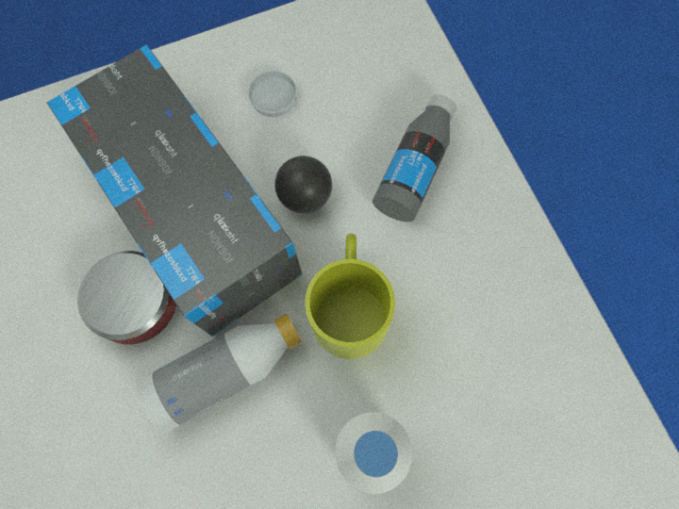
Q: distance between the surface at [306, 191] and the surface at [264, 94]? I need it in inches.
6 inches.
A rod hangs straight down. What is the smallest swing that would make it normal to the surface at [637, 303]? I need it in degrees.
0 degrees.
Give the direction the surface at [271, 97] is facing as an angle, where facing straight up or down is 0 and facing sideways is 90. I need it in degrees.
0 degrees.
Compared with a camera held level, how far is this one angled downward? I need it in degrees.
72 degrees.
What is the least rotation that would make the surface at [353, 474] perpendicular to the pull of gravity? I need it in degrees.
58 degrees.
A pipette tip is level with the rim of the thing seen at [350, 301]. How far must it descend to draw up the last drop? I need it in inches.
3 inches.
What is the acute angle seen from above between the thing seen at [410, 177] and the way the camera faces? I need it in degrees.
29 degrees.
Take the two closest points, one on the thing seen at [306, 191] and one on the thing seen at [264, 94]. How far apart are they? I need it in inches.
3 inches.
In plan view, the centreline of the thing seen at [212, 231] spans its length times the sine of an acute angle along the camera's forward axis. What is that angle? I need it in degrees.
54 degrees.
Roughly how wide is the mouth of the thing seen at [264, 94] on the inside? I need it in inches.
2 inches.
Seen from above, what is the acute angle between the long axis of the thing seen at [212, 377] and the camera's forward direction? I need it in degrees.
64 degrees.
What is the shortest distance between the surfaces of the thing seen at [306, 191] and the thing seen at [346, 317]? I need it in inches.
2 inches.
